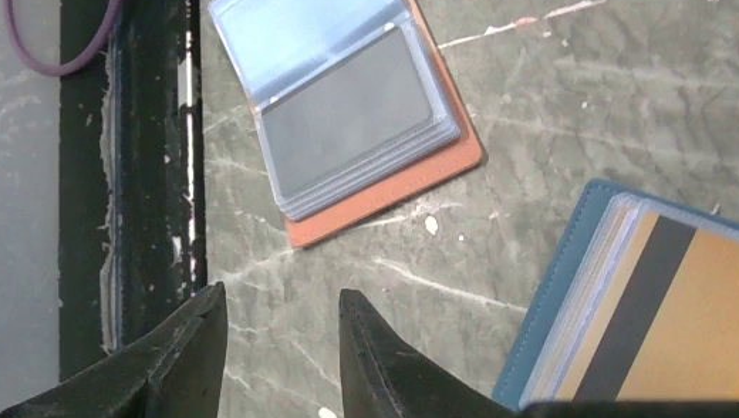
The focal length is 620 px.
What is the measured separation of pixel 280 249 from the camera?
0.323 metres

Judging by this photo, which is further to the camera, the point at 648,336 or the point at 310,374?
the point at 310,374

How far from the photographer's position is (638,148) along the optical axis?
0.257m

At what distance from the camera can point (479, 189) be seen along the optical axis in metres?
0.282

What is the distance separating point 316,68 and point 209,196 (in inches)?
3.83

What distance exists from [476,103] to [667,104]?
76mm

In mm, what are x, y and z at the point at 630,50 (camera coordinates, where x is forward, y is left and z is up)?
(264, -105, 64)

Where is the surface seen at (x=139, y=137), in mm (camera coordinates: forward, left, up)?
(379, 146, 46)

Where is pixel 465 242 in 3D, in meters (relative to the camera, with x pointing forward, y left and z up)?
(0.282, -0.042, -0.015)

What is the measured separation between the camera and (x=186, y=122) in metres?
0.362

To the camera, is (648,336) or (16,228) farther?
(16,228)

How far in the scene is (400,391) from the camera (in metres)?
0.084

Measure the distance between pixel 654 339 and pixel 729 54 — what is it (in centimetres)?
11.1

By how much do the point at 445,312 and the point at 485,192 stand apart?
5.6 centimetres

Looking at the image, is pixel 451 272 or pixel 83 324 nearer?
pixel 451 272

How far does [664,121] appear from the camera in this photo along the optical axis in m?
0.255

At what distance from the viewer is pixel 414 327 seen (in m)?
0.286

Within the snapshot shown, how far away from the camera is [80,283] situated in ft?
1.243

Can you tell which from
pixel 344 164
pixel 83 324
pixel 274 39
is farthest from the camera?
pixel 83 324

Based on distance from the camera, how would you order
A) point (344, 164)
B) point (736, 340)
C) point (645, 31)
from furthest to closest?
1. point (344, 164)
2. point (645, 31)
3. point (736, 340)

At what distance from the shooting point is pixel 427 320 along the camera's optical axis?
284 millimetres

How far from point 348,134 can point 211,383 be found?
19.6cm

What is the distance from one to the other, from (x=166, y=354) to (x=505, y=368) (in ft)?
0.640
